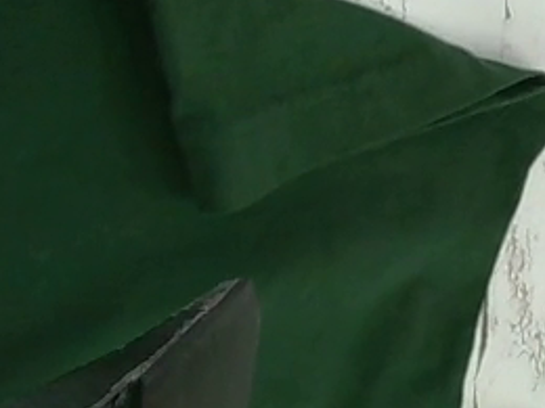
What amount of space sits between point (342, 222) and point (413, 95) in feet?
0.157

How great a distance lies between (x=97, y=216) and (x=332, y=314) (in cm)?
8.4

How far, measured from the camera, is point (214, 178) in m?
0.224

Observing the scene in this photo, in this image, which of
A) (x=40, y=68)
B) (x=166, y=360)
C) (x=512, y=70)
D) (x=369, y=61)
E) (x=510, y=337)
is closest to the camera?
(x=166, y=360)

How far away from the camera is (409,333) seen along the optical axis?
28.4cm

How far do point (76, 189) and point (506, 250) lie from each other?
17.7 centimetres

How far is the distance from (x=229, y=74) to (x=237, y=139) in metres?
0.018

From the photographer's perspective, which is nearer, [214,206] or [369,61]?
[214,206]

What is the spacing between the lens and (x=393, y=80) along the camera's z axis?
264 mm

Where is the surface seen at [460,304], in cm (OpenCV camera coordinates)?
(6.9, 3.7, 29.6)

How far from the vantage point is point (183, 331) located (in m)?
0.120

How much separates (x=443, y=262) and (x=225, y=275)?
3.37 inches

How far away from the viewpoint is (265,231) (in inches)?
9.93

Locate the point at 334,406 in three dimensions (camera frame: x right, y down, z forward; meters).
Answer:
(0.021, 0.067, 0.274)

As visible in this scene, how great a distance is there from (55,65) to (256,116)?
52mm

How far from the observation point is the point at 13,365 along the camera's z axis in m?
0.218

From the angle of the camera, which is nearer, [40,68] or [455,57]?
[40,68]

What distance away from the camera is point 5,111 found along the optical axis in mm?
211

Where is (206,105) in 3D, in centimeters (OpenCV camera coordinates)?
(-1.7, -2.6, 22.4)

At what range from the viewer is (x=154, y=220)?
0.768 feet

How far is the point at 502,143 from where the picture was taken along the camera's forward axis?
0.974 feet

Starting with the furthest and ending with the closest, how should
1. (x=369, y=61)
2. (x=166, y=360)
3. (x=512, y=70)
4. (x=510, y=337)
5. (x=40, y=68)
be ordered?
(x=510, y=337)
(x=512, y=70)
(x=369, y=61)
(x=40, y=68)
(x=166, y=360)

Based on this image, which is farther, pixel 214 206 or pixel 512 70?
pixel 512 70
